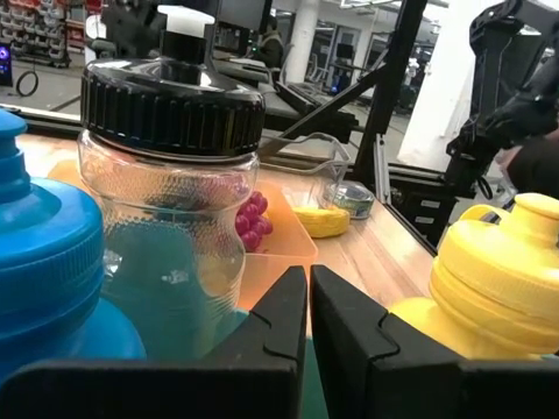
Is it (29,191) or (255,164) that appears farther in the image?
(255,164)

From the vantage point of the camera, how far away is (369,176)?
0.785m

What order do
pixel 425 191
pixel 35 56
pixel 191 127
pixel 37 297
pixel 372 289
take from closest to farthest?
pixel 37 297 < pixel 191 127 < pixel 372 289 < pixel 425 191 < pixel 35 56

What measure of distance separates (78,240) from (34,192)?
1.6 centimetres

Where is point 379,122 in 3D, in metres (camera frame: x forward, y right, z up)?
(0.777, 0.204, 0.178)

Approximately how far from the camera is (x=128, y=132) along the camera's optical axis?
12.1 centimetres

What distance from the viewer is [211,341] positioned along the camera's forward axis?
0.169 metres

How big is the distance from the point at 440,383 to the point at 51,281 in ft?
0.259

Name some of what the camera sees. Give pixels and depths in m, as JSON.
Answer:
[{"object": "black lid", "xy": [172, 111], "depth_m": 0.119}]

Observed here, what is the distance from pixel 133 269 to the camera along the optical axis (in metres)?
0.142

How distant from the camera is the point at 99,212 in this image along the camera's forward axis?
100 millimetres

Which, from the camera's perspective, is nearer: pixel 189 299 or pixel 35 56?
pixel 189 299

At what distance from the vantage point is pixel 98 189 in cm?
13.5

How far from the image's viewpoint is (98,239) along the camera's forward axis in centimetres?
9.4

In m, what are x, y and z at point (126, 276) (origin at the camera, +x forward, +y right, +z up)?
(0.143, -0.059, -0.026)

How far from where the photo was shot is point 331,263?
0.467 m

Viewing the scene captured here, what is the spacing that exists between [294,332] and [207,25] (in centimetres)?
12.5

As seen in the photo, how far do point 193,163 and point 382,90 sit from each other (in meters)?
0.693
